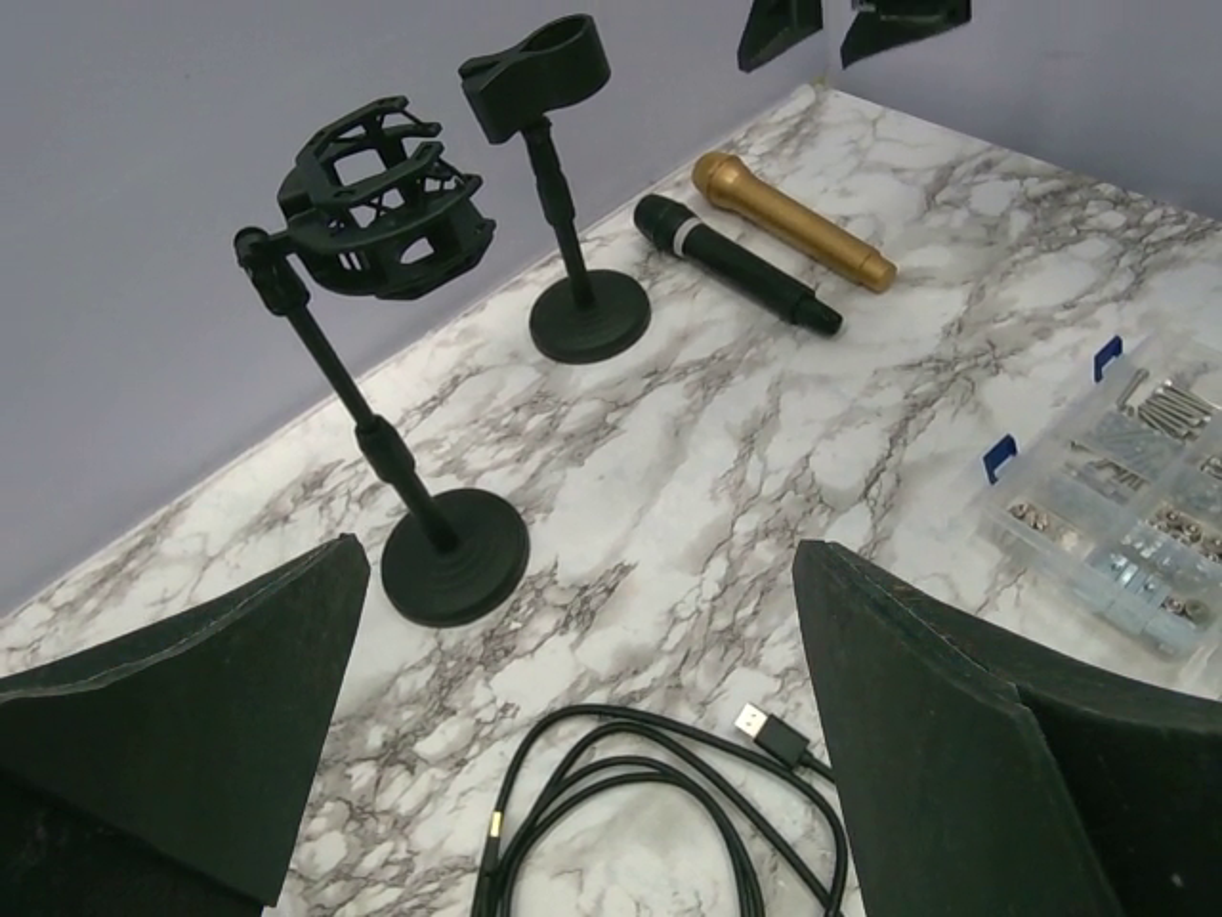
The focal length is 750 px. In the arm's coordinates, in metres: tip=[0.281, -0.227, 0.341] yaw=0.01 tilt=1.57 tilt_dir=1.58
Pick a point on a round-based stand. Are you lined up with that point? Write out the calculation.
Round-based stand: at (434, 587)
Going straight down, the gripper lands at: (712, 886)
Offset right in the picture ≈ -0.177 m
Offset up in the picture ≈ 0.187 m
Picture right, in the arm's axes = (cos(yaw), sin(yaw)) = (cos(0.01), sin(0.01)) = (1.000, 0.010)
Picture up, in the arm's axes = (-sin(yaw), cos(yaw)) = (-0.010, 1.000)
Move = offset right × picture right + offset up × picture up = -0.177 × (1.000, 0.010) + 0.187 × (-0.010, 1.000) = (-0.179, 0.185) m
Target = tip + move = (0.281, -0.227) + (-0.179, 0.185) = (0.102, -0.042) m
Length of the move = √((-0.179)² + 0.185²) = 0.257 m
Lined up (within 0.02 m)? 0.257 ≥ 0.02, so no
